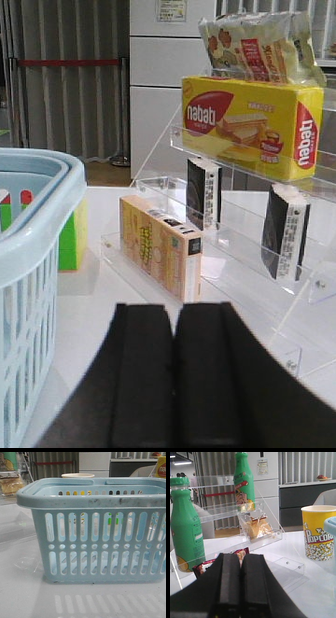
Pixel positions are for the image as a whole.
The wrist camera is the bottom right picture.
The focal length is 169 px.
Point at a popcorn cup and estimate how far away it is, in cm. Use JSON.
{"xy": [319, 533], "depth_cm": 56.0}
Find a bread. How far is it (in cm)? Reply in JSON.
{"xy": [257, 528], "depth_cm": 50.3}
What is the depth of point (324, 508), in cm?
62.0
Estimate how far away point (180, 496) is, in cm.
35.6
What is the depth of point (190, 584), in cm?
7.7
